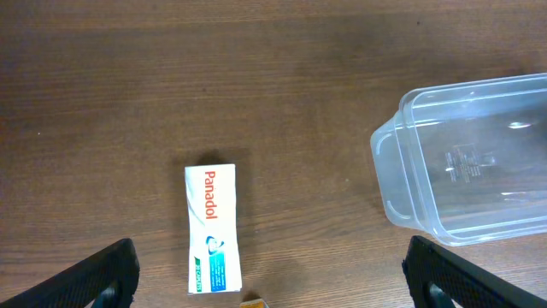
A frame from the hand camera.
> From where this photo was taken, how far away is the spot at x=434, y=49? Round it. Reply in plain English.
That's 37 centimeters.
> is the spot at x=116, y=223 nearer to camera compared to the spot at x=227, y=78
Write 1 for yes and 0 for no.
1
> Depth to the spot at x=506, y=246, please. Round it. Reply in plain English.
Somewhere near 32 centimeters.
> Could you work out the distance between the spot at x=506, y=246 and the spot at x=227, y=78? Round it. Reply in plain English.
They're about 38 centimeters apart.
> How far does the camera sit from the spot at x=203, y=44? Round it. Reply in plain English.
Approximately 34 centimeters.
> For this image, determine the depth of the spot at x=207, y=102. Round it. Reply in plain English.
About 33 centimeters from the camera.
